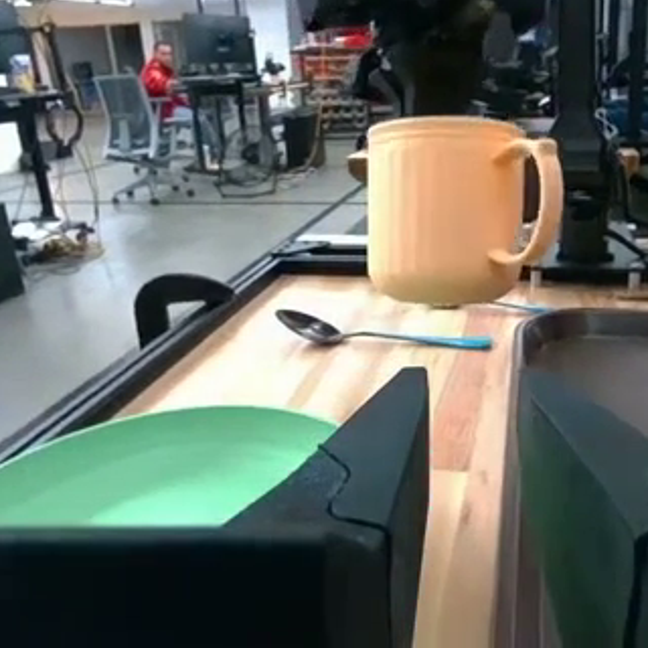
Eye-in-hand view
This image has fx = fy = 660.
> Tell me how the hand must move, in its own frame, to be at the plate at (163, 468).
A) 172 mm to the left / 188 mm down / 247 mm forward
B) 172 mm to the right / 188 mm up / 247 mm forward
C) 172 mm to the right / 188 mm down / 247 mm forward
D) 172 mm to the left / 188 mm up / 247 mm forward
A)
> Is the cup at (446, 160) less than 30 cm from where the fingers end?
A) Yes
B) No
A)
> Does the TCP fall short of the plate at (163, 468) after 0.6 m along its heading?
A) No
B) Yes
A)
